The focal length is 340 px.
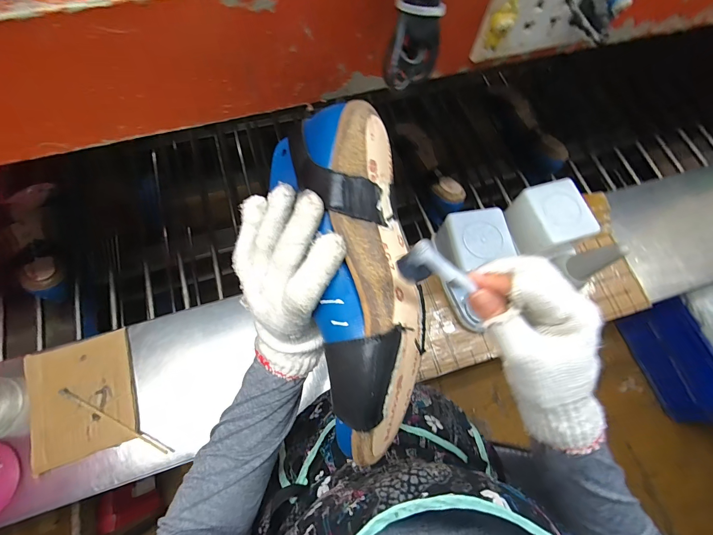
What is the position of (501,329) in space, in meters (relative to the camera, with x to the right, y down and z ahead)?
(0.100, 0.043, 0.232)

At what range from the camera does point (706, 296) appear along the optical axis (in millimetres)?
1097

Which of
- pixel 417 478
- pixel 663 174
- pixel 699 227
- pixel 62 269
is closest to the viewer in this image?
pixel 417 478

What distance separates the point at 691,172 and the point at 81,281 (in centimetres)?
141.1

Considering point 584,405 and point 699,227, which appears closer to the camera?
point 584,405

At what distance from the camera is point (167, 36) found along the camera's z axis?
0.208m

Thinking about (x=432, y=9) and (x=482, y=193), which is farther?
(x=482, y=193)

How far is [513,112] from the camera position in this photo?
2.427ft

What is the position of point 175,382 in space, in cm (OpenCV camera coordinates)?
(-30.4, 19.2, 56.1)

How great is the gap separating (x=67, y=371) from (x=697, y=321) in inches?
68.05

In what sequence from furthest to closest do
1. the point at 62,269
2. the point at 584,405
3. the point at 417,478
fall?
1. the point at 62,269
2. the point at 584,405
3. the point at 417,478

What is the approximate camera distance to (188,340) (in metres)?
0.581

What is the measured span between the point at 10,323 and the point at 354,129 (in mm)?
812

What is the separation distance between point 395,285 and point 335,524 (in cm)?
14.3

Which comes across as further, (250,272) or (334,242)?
(250,272)

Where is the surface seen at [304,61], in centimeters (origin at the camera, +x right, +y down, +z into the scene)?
(-3.9, -15.5, 25.2)

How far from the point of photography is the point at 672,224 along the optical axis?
2.372 feet

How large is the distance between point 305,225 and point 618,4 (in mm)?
306

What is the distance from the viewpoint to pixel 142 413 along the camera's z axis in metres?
0.537

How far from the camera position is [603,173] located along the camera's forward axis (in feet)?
2.694

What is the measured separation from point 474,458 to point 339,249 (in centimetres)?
31.2

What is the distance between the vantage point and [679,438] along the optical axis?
1.381 metres

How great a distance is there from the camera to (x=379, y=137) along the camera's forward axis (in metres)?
0.247
